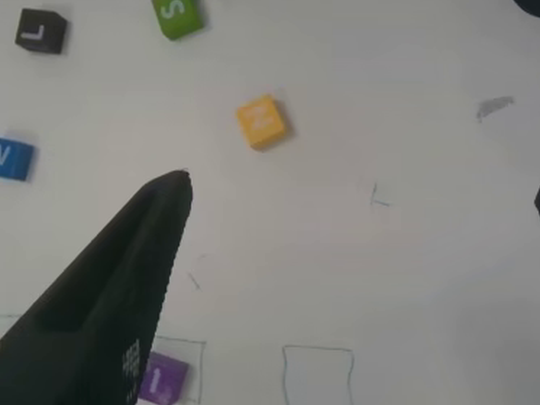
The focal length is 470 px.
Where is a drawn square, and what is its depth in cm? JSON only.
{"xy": [319, 366], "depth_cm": 33.3}
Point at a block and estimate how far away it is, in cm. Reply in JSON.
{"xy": [38, 38], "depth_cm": 36.2}
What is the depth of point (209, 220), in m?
0.351
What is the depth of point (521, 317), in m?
0.323
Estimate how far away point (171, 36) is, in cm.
35.8
